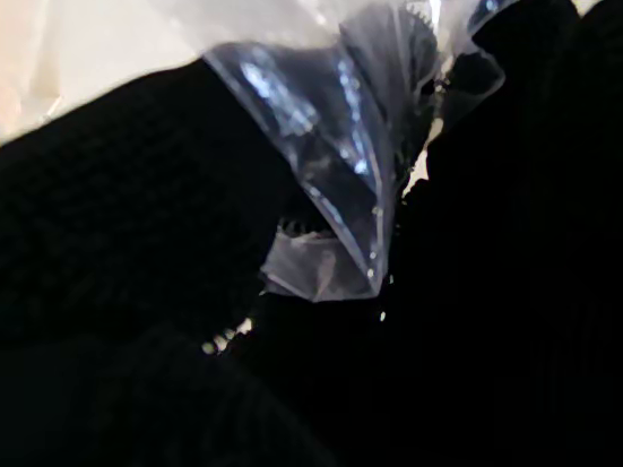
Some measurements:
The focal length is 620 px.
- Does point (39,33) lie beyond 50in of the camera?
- nope
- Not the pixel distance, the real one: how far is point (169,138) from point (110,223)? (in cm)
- approximately 1.2cm
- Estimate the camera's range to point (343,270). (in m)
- approximately 0.104m
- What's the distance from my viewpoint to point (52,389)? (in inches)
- approximately 2.1in
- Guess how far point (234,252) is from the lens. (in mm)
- approximately 74mm
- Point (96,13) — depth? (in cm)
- approximately 51.6cm
